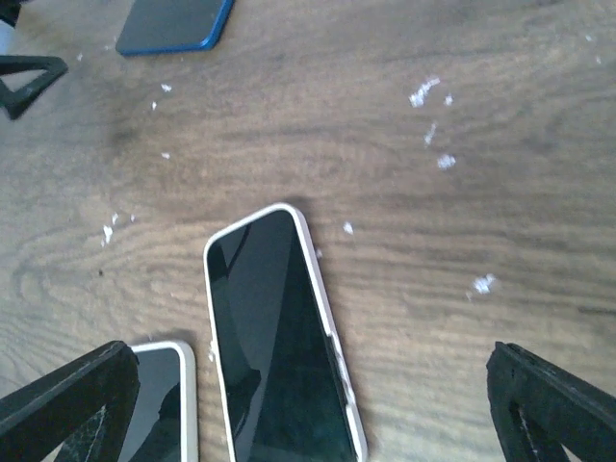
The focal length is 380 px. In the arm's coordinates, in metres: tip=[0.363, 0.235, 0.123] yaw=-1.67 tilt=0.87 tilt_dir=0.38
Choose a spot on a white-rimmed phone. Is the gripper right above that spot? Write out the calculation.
White-rimmed phone: pixel (290, 406)
Spot straight below the gripper: (414, 360)
Offset right in the picture ≈ -0.064 m
Offset up in the picture ≈ -0.024 m
Picture right, in the arm's axes = (cos(yaw), sin(yaw)) = (cos(-1.67), sin(-1.67)) = (-0.099, -0.995)
Picture up, in the arm's axes = (-sin(yaw), cos(yaw)) = (0.995, -0.099)
Move = offset right * picture right + offset up * picture up = -0.064 * (-0.099, -0.995) + (-0.024) * (0.995, -0.099) = (-0.018, 0.066) m
New position = tip + move = (0.363, 0.235) + (-0.018, 0.066) = (0.345, 0.301) m
Length of the move = sqrt((-0.018)^2 + 0.066^2) = 0.068 m
Lined up (within 0.02 m)? 0.068 >= 0.02, so no
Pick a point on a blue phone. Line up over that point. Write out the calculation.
Blue phone: pixel (161, 26)
Spot straight below the gripper: (414, 360)
Offset right in the picture ≈ -0.208 m
Offset up in the picture ≈ 0.294 m
Picture right, in the arm's axes = (cos(yaw), sin(yaw)) = (cos(-1.67), sin(-1.67)) = (-0.099, -0.995)
Picture up, in the arm's axes = (-sin(yaw), cos(yaw)) = (0.995, -0.099)
Move = offset right * picture right + offset up * picture up = -0.208 * (-0.099, -0.995) + 0.294 * (0.995, -0.099) = (0.313, 0.178) m
New position = tip + move = (0.363, 0.235) + (0.313, 0.178) = (0.676, 0.413) m
Length of the move = sqrt(0.313^2 + 0.178^2) = 0.360 m
Lined up to begin with (within 0.02 m)? 0.360 >= 0.02, so no
